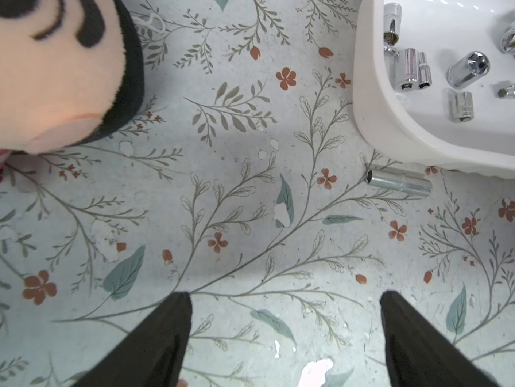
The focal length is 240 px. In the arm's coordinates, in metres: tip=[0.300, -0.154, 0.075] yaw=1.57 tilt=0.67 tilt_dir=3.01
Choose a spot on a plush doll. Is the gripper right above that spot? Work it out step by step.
Plush doll: pixel (50, 89)
Where the gripper would land: (280, 267)
Error right in the image ≈ -0.096 m
Error up in the image ≈ 0.079 m
Image right, in the arm's axes = (cos(yaw), sin(yaw)) = (cos(1.57), sin(1.57)) = (0.001, 1.000)
Image up, in the arm's axes = (-sin(yaw), cos(yaw)) = (-1.000, 0.001)
Move = error right × image right + error up × image up = -0.096 × (0.001, 1.000) + 0.079 × (-1.000, 0.001) = (-0.079, -0.096) m
Target = tip + move = (0.300, -0.154) + (-0.079, -0.096) = (0.221, -0.250) m
Distance to move = √((-0.079)² + (-0.096)²) = 0.124 m
Lined up (within 0.02 m)? 0.124 ≥ 0.02, so no
